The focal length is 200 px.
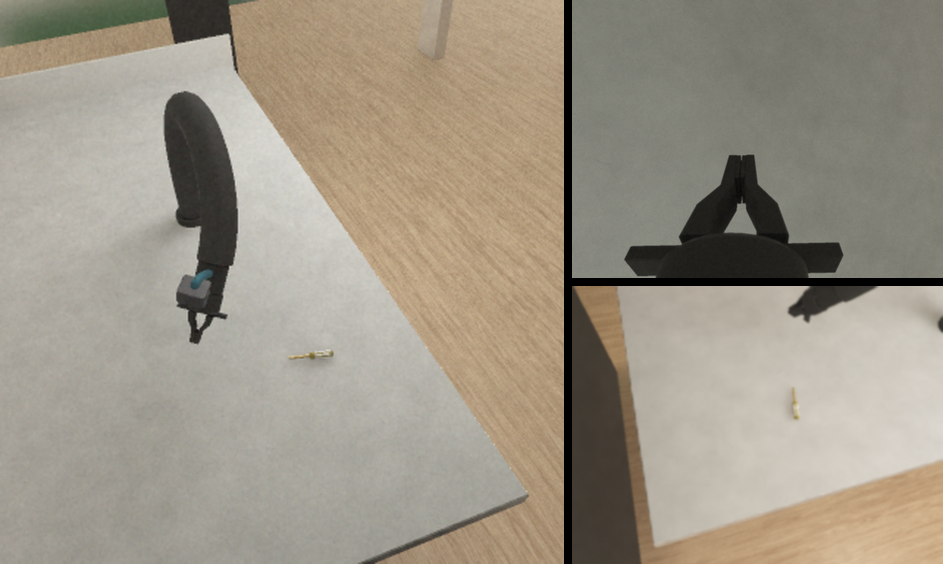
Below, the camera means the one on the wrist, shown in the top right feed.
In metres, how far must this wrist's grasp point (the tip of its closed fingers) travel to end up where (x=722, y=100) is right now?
0.106

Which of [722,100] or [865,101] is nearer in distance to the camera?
[722,100]

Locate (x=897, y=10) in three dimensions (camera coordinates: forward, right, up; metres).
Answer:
(0.295, 0.208, 0.191)

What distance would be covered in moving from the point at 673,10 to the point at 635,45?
5.4 cm

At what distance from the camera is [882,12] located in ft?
0.938

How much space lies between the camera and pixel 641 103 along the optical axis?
0.191m

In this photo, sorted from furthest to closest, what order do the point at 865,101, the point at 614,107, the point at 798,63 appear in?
the point at 865,101 > the point at 798,63 > the point at 614,107

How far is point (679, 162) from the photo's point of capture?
19.9 centimetres

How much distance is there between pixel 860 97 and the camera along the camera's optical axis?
0.268 metres

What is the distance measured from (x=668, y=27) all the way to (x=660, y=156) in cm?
13.1

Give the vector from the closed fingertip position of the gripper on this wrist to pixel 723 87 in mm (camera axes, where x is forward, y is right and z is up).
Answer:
(83, -27, 75)

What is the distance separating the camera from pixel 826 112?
0.825ft

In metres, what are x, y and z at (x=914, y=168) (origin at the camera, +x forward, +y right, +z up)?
(0.291, 0.229, -0.043)

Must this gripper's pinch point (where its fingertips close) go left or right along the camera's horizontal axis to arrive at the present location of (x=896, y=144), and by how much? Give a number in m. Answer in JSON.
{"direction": "right", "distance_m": 0.208}

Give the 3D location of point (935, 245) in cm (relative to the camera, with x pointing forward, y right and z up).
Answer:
(29.7, 26.7, -15.9)

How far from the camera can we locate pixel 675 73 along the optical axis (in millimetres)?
201

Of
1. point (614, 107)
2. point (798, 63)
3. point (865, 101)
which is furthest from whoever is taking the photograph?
point (865, 101)

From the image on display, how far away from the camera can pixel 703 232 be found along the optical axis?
0.080 metres

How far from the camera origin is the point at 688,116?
0.203 m

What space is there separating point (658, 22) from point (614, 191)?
169mm

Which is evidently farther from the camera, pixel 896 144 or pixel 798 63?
pixel 896 144

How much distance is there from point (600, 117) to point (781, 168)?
187 millimetres

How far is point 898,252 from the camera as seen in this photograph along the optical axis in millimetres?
276

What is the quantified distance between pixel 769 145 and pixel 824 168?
78 millimetres

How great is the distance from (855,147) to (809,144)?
6.9 centimetres
